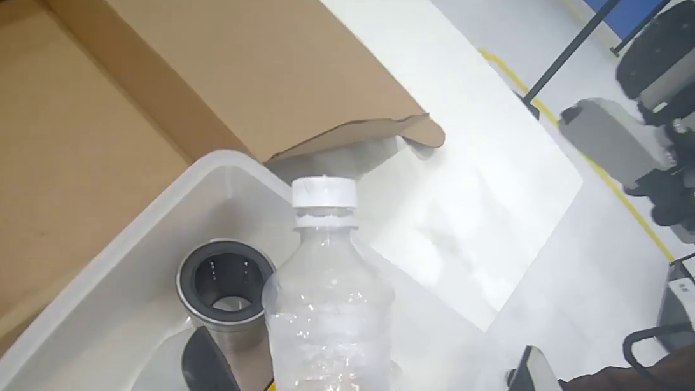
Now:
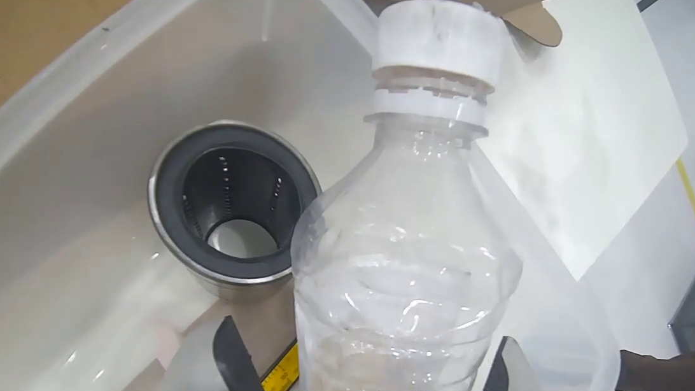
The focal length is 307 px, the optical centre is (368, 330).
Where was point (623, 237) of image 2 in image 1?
[584, 267]
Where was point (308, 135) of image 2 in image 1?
[270, 239]
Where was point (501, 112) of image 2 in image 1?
[408, 197]
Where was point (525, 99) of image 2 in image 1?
[426, 186]
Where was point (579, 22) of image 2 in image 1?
[462, 121]
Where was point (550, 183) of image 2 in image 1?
[460, 238]
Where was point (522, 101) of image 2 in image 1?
[424, 188]
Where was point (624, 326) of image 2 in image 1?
[611, 346]
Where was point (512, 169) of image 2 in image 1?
[425, 234]
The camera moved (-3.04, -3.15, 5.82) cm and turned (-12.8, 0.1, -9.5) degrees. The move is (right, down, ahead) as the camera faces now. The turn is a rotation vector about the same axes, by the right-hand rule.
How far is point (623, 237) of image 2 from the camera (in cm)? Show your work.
Match in image 1: (584, 267)
Lens distortion: too large to triangulate
Estimated depth ≈ 141.4 cm
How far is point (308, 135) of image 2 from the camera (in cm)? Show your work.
Match in image 1: (270, 239)
Lens distortion: small
Corrected for the turn = (270, 239) rotated by (12.8, -0.1, 9.5) degrees = (283, 140)
Parallax in x = 283 - 308 = -25 px
Pixels from centre = 283 - 368 = -85 px
Depth = (focal length * move right - pixels from centre * move ahead) / parallax = (307 * (-3.04) - (-85) * 5.82) / (-25) = (-933.28 - (-494.7)) / (-25) = -438.58 / (-25) = 17.5 cm
